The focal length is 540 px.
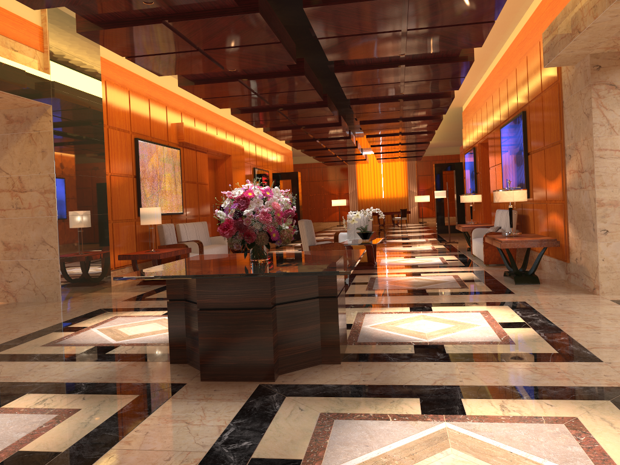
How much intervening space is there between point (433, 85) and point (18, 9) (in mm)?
6685

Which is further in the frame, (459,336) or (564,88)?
(564,88)

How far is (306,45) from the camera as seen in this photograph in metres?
9.96

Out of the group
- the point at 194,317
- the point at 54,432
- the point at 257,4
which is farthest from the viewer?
the point at 257,4

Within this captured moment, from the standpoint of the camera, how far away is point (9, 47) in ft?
22.4

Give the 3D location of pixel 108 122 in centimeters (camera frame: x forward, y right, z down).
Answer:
(903, -340, -149)

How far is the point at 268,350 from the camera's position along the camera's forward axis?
3576 millimetres

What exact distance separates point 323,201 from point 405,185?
484 cm

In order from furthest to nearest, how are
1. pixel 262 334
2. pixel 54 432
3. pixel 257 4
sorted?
pixel 257 4 → pixel 262 334 → pixel 54 432

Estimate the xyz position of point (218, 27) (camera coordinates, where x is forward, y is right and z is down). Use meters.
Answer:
(6.21, -1.06, -2.13)

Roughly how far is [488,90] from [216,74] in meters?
6.82

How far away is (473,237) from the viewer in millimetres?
10778

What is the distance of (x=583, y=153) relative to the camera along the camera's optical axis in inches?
252

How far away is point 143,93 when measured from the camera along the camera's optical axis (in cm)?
1040

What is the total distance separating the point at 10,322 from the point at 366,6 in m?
5.32

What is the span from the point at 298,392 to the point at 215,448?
0.84 meters

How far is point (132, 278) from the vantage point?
11.7 feet

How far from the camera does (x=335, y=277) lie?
3900mm

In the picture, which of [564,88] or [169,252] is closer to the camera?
[564,88]

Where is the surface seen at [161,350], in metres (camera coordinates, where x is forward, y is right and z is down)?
(4.53, -1.25, 1.18)

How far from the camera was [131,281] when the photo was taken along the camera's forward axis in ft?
30.7

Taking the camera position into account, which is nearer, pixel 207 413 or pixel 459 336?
pixel 207 413

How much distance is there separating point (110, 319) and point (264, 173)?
13.5m
